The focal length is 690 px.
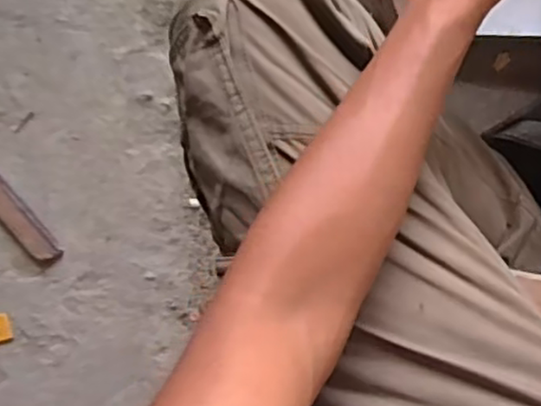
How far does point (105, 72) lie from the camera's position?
0.810 metres

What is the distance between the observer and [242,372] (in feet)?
1.016

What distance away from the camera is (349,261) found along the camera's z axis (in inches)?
14.38

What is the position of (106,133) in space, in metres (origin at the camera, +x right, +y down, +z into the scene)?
(-0.176, -0.078, 0.816)

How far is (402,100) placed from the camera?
392 millimetres

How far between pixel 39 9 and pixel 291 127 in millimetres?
493

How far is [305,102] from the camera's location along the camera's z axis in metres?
0.452

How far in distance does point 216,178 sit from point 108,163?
0.392m

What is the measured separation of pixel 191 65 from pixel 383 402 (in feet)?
0.821

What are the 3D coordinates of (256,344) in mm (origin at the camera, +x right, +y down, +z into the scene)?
(-4, 65, 320)

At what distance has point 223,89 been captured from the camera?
446 millimetres

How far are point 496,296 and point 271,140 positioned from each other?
0.598ft

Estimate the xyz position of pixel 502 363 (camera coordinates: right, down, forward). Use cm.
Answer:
(15.4, 10.5, 43.2)

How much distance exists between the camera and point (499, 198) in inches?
22.05

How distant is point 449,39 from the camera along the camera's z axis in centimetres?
40.4

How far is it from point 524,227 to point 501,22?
23.0cm

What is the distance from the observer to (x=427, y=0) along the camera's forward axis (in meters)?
0.420

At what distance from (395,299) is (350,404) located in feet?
0.243
